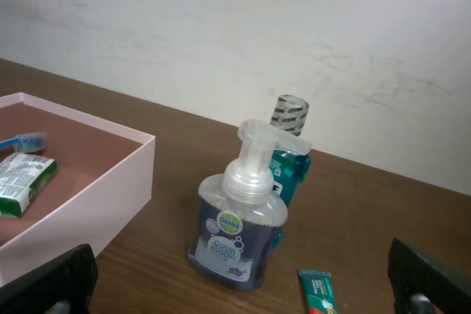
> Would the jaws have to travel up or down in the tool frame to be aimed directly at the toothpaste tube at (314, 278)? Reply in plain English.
In the end effector's frame, the vertical direction toward the toothpaste tube at (314, 278) is down.
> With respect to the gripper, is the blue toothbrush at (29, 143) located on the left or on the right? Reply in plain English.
To line up with the blue toothbrush at (29, 143), the gripper must shift left.
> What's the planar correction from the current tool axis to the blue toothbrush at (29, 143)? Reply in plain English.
The in-plane displacement from the gripper axis to the blue toothbrush at (29, 143) amounts to 10.1 inches left and 2.4 inches down.
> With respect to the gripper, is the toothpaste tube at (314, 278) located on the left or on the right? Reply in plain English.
To line up with the toothpaste tube at (314, 278), the gripper must shift right.
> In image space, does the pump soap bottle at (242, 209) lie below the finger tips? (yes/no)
No.
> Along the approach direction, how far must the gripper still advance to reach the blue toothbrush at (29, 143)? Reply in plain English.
Counting only the direction the gripper points, the blue toothbrush at (29, 143) is ahead of the jaw tips by 10.0 inches.
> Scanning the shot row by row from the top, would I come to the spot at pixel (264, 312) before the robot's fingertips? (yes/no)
No.
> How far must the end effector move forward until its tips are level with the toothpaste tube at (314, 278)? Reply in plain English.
Along the tool axis, the toothpaste tube at (314, 278) sits beyond the tool tip by 5.8 inches.
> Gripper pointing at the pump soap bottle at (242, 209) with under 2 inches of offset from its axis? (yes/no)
No
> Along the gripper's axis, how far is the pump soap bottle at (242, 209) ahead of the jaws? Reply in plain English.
Looking down the gripper's axis, the fingertips are behind the pump soap bottle at (242, 209) by 4.9 inches.
